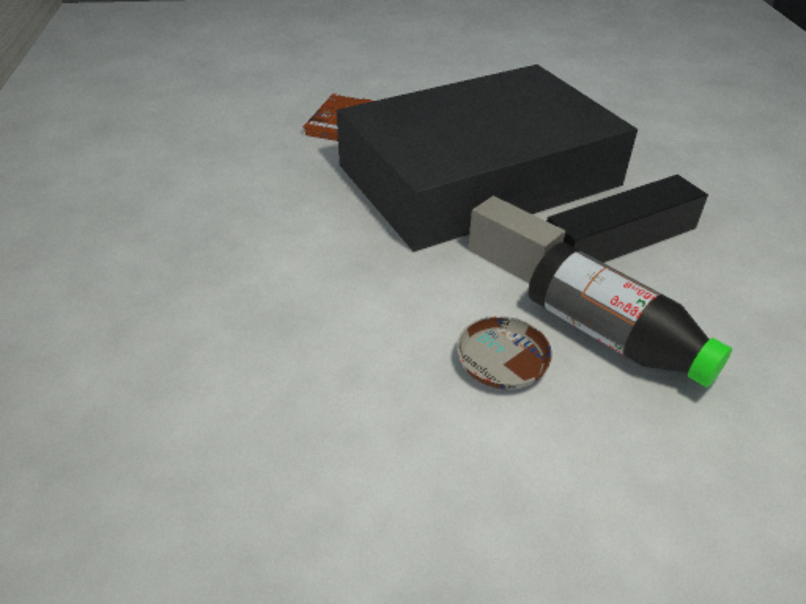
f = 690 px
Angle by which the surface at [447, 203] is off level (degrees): 90
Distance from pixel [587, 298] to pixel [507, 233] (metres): 0.089
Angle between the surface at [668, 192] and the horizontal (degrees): 0
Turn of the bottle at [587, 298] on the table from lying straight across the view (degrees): 45
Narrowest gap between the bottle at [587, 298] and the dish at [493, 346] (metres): 0.020
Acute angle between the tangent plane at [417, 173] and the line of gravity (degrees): 90
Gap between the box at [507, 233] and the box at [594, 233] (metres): 0.004
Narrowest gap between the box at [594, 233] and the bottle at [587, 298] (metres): 0.008
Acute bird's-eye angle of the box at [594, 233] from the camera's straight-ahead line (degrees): 61
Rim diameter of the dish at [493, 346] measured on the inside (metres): 0.061
